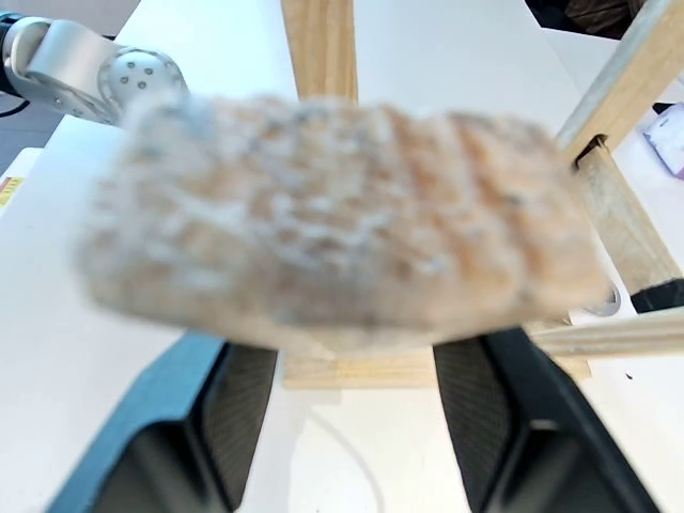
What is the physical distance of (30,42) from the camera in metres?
0.242

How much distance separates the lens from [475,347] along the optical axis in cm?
6.7

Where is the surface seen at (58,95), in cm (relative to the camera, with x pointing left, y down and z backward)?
(23.1, -14.2, -25.7)

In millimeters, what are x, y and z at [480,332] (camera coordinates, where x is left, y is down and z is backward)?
(-28, 13, -67)

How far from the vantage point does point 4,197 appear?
317 mm

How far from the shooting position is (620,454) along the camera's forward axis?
2.21 inches

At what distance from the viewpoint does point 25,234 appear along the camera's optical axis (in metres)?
0.290

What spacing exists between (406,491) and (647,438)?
0.174m

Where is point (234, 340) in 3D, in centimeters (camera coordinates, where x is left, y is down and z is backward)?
(2.3, 1.4, -6.8)

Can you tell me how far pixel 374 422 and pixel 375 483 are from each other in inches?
1.38

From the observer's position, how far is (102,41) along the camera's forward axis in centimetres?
25.4

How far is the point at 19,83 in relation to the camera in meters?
0.253

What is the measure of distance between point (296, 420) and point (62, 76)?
30.9 cm

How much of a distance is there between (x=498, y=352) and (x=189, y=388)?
0.190 ft

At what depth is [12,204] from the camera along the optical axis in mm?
305

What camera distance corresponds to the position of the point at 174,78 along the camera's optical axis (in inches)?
10.43
